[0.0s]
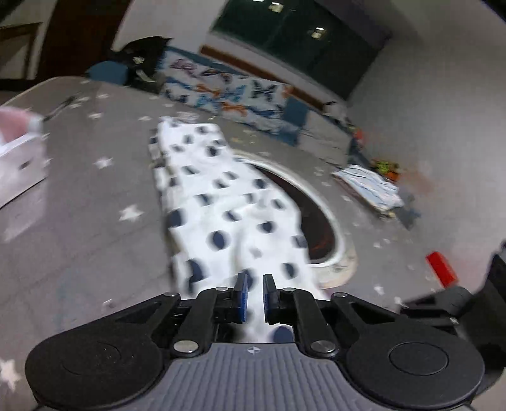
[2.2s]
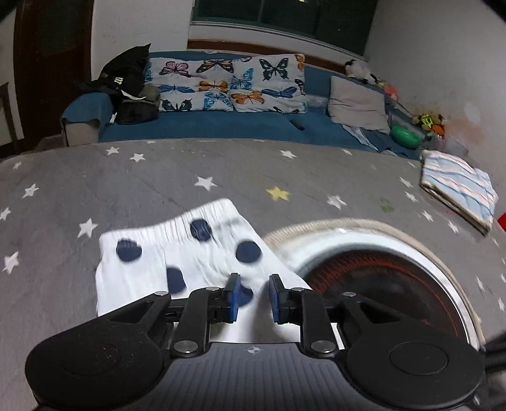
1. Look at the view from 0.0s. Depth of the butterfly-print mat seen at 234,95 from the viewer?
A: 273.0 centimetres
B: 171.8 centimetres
B
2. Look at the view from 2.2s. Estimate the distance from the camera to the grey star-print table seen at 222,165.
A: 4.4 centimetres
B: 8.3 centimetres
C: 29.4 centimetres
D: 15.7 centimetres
C
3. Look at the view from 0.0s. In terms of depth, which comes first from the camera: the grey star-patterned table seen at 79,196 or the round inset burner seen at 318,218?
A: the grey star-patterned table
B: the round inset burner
A
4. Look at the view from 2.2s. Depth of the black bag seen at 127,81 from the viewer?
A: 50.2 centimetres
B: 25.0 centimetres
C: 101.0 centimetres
C
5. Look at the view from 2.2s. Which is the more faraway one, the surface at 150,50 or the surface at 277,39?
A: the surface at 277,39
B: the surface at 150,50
A
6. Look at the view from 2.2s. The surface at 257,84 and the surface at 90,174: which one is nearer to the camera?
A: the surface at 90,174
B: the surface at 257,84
A
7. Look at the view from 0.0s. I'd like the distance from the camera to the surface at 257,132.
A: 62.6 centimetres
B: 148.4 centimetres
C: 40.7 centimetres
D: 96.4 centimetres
A
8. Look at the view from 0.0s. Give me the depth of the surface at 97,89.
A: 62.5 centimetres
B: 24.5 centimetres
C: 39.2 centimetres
C
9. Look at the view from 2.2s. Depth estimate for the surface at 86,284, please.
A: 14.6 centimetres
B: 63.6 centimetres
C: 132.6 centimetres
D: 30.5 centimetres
A
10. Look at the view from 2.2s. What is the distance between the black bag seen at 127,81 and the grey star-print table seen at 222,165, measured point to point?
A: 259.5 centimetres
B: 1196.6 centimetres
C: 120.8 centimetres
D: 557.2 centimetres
C
